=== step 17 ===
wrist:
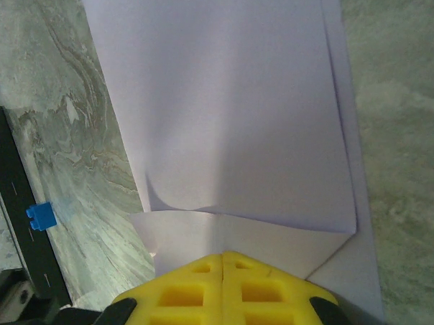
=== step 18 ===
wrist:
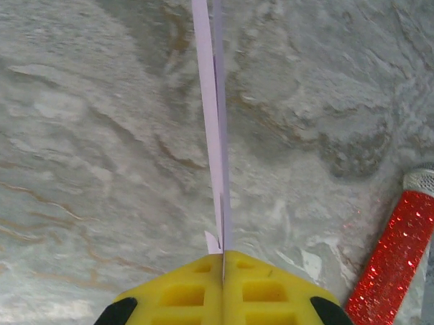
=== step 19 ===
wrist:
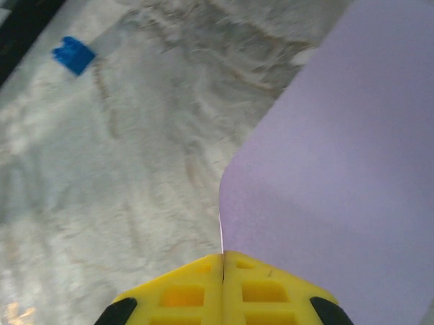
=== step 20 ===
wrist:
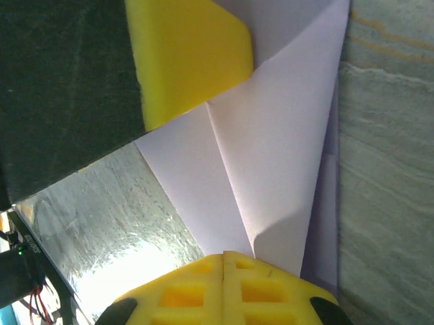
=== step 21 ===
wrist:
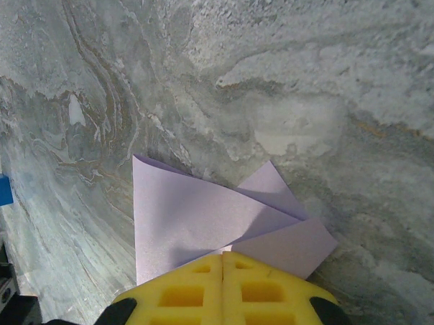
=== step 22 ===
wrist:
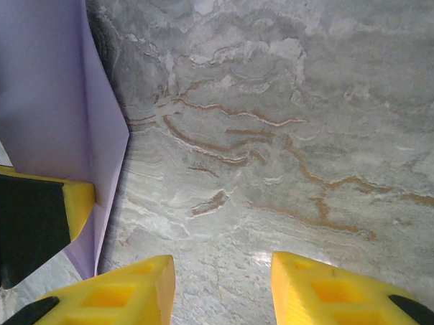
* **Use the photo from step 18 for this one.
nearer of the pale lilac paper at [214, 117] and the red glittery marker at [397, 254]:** pale lilac paper
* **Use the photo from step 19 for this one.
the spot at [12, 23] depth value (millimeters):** 354
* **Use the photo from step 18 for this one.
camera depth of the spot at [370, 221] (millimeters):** 297
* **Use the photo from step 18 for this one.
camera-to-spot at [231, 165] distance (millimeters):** 206
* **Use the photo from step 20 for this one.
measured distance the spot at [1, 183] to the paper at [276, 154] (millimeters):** 71
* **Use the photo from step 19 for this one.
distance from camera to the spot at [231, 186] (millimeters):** 178
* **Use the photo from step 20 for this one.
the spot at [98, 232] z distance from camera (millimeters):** 200
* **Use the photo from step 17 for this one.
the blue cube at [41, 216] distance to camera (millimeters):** 354
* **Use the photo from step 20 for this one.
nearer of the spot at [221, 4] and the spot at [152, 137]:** spot at [221, 4]
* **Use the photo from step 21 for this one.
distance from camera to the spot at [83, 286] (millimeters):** 208
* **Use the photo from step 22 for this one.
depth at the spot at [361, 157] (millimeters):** 89
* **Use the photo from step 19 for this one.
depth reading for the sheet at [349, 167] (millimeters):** 148
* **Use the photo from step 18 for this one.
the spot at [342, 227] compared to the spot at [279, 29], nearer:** spot at [279, 29]
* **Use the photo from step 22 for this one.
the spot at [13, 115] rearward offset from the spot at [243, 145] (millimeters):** 51
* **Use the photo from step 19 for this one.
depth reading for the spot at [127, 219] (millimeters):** 206
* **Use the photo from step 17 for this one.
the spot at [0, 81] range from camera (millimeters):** 402
